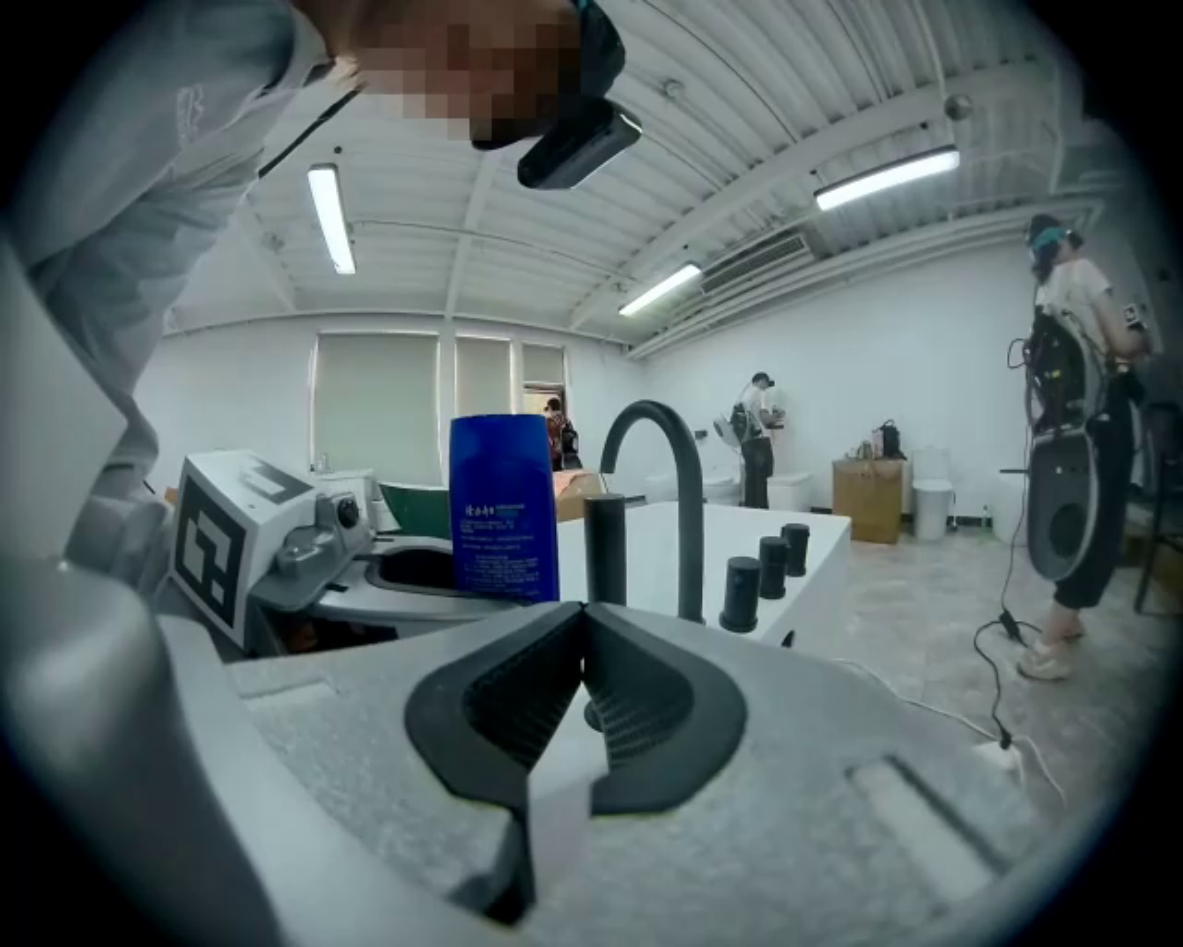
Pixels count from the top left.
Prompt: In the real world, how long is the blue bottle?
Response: 9.2cm

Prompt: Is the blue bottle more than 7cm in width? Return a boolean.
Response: false

